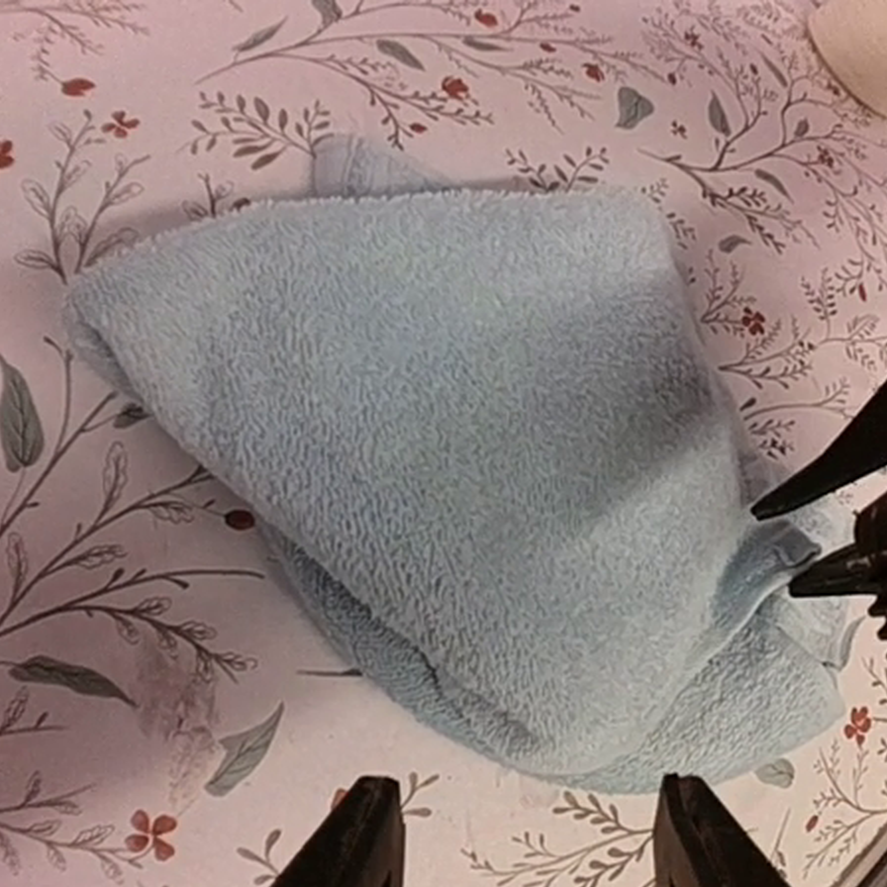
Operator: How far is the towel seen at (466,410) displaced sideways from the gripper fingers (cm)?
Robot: About 1.8 centimetres to the left.
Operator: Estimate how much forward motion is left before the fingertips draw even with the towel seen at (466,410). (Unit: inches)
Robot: It's 4.6 inches.
